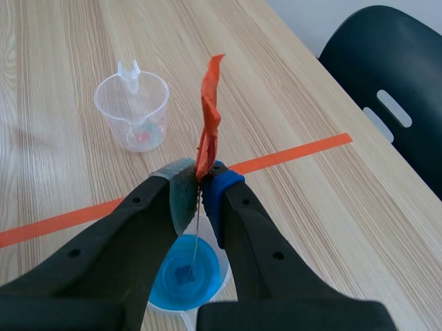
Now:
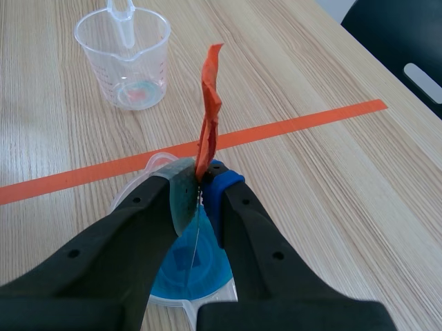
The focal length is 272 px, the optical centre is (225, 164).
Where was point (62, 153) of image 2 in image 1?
[85, 191]
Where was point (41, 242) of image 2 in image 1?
hidden
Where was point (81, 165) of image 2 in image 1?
[100, 201]
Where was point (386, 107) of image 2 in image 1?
[351, 140]
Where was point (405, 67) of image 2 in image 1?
[377, 93]
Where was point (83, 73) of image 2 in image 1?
[97, 117]
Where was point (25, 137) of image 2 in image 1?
[54, 178]
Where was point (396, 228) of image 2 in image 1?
[349, 247]
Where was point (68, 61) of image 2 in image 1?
[84, 106]
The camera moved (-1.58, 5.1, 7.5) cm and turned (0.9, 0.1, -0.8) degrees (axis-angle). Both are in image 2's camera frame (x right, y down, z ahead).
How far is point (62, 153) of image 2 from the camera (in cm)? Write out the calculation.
Match in image 1: (85, 191)
Lens distortion: small
Corrected for the turn = (85, 191) rotated by (-0.9, -0.1, 0.8) degrees = (84, 193)
Parallax in y = 193 - 153 = 40 px
Pixels from centre = 193 - 164 = 29 px
Depth = (focal length · move down - pixels from centre · move ahead) / parallax = (272 · 5.1 - 29 · 7.5) / 40 = (1387.2 - 217.5) / 40 = 1169.7 / 40 = 29.2 cm
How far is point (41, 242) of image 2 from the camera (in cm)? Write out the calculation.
Match in image 1: hidden, so can't triangulate
Depth by eye ≈ 23.5 cm
